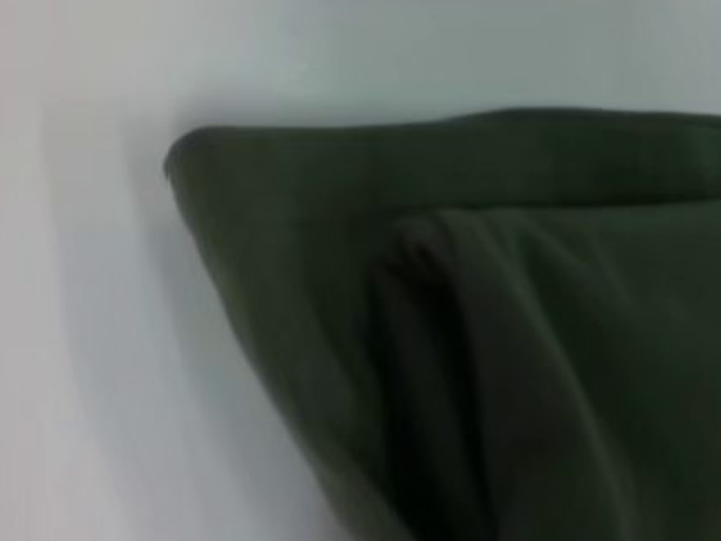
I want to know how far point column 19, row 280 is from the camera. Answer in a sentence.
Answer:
From the viewpoint of this photo, point column 19, row 280 is 184 millimeters away.
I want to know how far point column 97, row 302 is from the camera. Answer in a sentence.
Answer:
From the viewpoint of this photo, point column 97, row 302 is 189 millimeters away.
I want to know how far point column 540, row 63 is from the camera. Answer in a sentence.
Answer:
From the viewpoint of this photo, point column 540, row 63 is 249 millimeters away.
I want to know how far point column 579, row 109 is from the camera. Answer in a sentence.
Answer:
From the viewpoint of this photo, point column 579, row 109 is 251 millimeters away.
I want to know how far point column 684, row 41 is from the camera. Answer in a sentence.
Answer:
From the viewpoint of this photo, point column 684, row 41 is 273 millimeters away.
